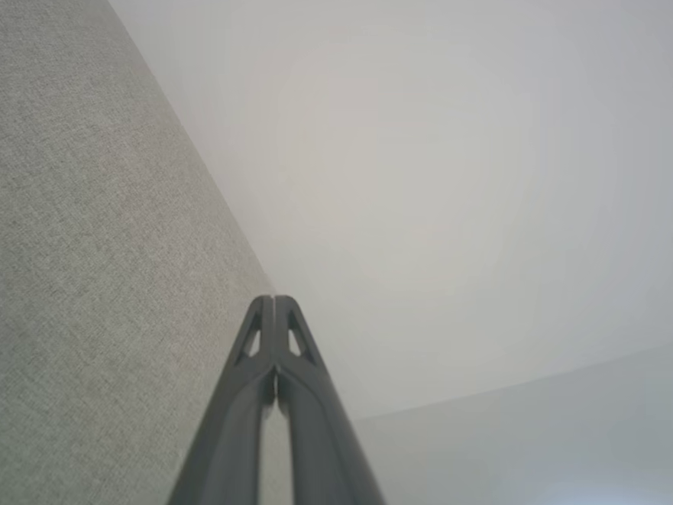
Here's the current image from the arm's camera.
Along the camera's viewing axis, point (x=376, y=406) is 0.890 m out.
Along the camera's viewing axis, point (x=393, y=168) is 0.630 m out.
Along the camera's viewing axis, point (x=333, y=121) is 0.591 m out.
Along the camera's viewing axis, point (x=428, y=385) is 0.858 m out.
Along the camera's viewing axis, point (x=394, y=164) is 0.628 m out.
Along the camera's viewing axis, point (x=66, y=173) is 0.199 m out.
